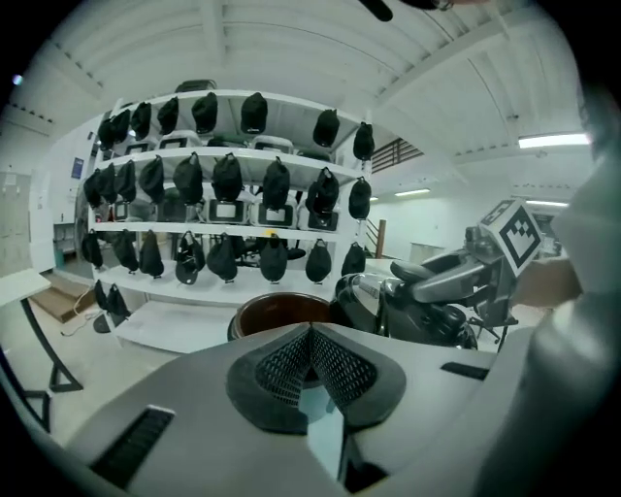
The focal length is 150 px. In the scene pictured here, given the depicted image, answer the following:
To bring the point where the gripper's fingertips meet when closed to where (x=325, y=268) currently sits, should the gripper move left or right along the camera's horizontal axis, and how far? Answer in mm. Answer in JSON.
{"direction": "right", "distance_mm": 90}

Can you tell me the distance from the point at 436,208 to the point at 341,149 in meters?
3.649

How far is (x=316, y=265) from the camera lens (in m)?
0.816

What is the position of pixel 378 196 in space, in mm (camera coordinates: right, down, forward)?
(2615, -2011, 4956)

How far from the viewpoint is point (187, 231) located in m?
0.650

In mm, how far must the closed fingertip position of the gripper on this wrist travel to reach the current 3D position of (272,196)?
699

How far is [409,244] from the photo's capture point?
3853mm

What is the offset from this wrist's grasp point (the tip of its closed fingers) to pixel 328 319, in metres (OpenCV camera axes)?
(0.039, 0.107, 0.211)

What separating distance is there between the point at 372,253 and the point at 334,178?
4.121 m

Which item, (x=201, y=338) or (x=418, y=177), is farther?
(x=418, y=177)

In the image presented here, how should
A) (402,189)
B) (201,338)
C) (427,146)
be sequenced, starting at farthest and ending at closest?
(402,189)
(427,146)
(201,338)

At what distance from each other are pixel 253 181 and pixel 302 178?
458 millimetres

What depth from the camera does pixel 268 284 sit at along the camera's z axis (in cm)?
101.3

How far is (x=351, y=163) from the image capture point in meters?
1.044

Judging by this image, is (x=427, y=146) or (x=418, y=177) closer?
(x=427, y=146)

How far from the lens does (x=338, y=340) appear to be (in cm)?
8.0

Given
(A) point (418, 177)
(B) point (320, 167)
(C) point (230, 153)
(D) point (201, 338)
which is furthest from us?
(A) point (418, 177)

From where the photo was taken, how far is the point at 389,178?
3898 millimetres

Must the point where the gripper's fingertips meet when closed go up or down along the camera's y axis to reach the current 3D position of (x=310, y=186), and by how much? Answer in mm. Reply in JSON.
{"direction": "up", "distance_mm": 403}

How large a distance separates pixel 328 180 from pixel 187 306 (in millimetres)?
1735

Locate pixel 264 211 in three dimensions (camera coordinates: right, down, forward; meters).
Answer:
(-0.286, -0.260, 0.922)

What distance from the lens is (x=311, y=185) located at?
761 mm

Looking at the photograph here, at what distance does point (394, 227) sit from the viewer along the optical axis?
4.334 metres

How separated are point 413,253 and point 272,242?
420.9cm

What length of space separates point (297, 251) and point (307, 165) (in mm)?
1220

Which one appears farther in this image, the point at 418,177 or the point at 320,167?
the point at 418,177

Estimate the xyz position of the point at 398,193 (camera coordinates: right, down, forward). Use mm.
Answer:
(2894, -1840, 4123)
